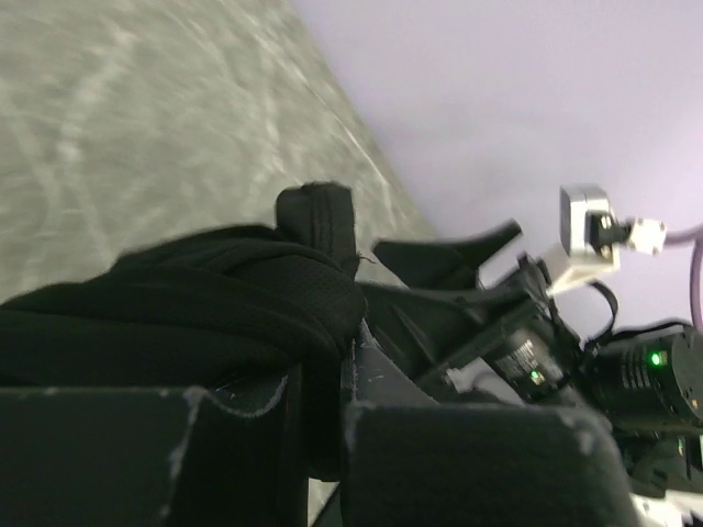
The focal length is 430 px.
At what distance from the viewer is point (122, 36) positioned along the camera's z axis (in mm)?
426

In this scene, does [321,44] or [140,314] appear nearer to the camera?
[140,314]

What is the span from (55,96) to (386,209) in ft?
1.343

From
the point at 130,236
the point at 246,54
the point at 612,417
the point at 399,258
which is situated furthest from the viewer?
the point at 246,54

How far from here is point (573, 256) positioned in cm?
27.5

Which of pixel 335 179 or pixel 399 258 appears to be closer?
pixel 399 258

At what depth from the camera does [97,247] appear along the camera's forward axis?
374 mm

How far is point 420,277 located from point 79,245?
0.293 meters

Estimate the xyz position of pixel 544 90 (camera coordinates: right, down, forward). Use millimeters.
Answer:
(233, -211, 511)

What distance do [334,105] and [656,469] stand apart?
1.749ft

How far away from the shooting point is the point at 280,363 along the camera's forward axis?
9.2cm

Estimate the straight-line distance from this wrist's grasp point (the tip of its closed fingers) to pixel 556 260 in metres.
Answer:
0.199

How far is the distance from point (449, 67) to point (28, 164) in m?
0.477

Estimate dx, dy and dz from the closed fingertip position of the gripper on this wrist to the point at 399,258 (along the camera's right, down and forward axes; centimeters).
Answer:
(4.8, -2.4, 21.8)

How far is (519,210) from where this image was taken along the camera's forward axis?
619 millimetres

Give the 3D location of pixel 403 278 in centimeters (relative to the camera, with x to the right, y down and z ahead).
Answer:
(4.6, 1.0, 37.1)

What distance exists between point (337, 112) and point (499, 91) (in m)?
0.216

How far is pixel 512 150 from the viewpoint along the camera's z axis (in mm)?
575

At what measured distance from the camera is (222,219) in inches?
18.01

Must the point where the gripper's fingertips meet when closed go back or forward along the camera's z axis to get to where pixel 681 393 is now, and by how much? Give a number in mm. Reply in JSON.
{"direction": "forward", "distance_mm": 78}

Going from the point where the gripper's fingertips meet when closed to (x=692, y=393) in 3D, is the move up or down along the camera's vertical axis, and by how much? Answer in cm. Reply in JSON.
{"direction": "down", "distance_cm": 5.1}

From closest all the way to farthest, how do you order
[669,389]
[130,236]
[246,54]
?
[669,389] → [130,236] → [246,54]

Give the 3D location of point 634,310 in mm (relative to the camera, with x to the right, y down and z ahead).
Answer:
(409, 63, 612)

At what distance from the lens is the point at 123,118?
1.347 feet

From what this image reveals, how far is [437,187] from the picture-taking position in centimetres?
66.7

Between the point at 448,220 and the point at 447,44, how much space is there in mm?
260

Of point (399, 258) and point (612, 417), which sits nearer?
point (612, 417)
